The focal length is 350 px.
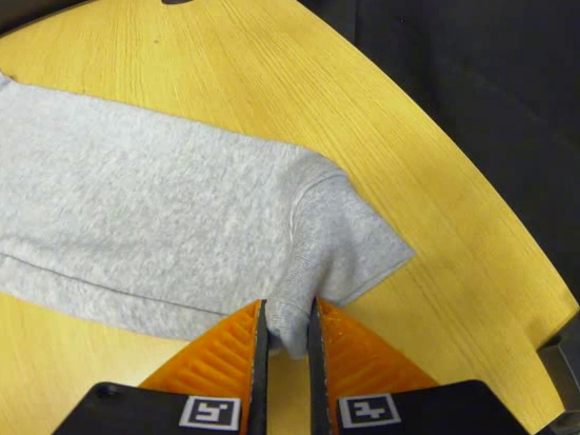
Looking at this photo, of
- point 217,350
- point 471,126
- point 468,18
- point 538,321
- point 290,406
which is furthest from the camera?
point 471,126

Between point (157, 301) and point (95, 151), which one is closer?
point (157, 301)

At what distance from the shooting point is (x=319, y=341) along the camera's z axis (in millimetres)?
115

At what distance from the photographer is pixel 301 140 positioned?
0.23 metres

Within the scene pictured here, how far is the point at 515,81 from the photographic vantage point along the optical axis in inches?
17.57

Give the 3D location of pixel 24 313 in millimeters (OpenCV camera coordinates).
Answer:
(-160, 75, 152)

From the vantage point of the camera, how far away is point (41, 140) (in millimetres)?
213

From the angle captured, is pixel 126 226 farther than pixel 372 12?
No

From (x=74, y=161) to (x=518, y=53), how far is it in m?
0.63

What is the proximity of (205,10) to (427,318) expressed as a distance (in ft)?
1.48

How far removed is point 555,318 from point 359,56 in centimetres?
30.7

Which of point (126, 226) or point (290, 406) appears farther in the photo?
point (126, 226)

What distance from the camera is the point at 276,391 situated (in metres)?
0.14

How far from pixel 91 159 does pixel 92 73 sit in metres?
0.16

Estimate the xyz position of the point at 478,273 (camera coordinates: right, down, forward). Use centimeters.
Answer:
(11.1, 4.2, 17.7)

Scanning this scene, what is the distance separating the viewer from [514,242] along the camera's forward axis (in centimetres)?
18.6

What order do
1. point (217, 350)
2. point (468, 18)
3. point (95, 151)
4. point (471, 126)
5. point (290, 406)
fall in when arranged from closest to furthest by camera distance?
point (217, 350), point (290, 406), point (95, 151), point (468, 18), point (471, 126)

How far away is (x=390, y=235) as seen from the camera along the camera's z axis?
17.6 cm

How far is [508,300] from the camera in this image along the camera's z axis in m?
0.17

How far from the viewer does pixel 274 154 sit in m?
0.21

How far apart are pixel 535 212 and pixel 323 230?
2.055 ft

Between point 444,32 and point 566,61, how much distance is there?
25.1cm

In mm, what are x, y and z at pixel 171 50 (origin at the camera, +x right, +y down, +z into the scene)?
(-128, -196, 299)
